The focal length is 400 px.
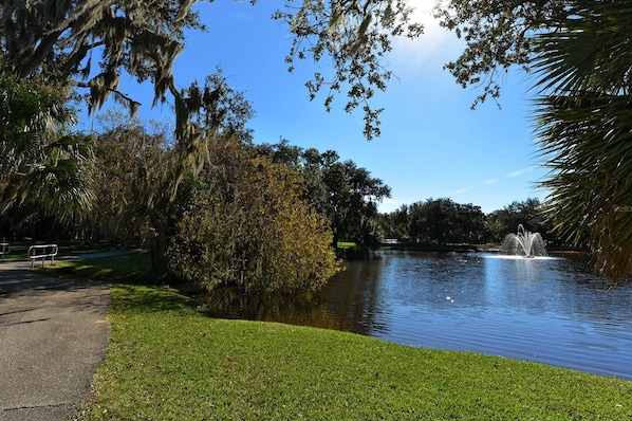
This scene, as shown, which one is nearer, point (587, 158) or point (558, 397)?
point (587, 158)

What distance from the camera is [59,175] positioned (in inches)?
313

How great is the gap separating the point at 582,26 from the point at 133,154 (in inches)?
660

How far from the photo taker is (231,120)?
2250 centimetres

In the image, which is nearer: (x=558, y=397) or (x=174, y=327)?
(x=558, y=397)

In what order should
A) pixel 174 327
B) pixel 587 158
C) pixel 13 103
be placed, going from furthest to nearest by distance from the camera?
pixel 174 327 → pixel 13 103 → pixel 587 158

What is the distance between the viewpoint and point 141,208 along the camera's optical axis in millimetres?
16595

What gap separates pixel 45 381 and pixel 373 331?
8.65 meters

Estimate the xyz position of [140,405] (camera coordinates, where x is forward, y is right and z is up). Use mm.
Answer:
(4460, -1960, -2169)

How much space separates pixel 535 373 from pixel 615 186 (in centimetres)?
496

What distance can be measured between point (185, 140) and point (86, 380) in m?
9.90

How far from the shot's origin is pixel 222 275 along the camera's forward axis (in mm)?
14937

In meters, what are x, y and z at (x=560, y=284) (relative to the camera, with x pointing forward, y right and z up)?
(23.65, 14.31, -4.30)

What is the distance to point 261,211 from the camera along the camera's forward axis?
593 inches

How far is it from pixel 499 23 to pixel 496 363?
6.24 m

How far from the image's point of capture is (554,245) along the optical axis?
69447 mm

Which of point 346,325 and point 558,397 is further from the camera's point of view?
point 346,325

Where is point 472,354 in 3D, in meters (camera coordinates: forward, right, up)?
(8.11, 3.15, -2.90)

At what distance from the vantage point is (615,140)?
3.15m

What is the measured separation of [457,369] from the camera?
680 cm

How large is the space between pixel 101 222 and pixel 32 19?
972 centimetres

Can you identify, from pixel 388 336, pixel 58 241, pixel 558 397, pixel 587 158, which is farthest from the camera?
pixel 58 241

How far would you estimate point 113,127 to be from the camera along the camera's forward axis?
59.0ft
